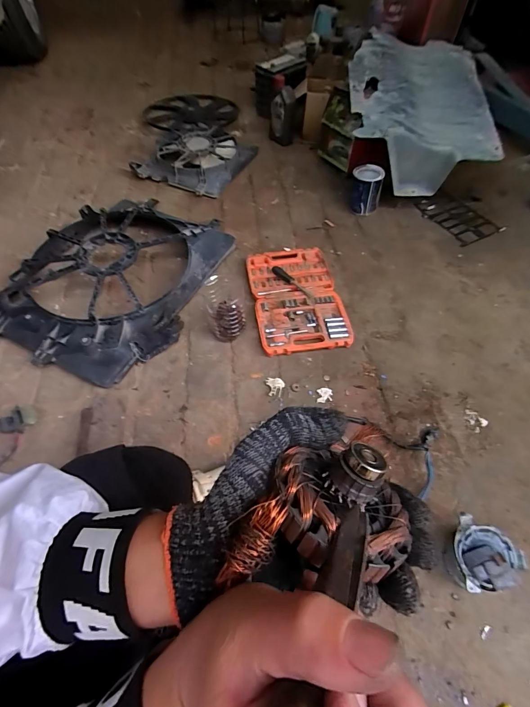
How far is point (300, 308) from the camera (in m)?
1.02
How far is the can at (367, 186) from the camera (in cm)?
126.3
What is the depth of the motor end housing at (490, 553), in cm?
64.0
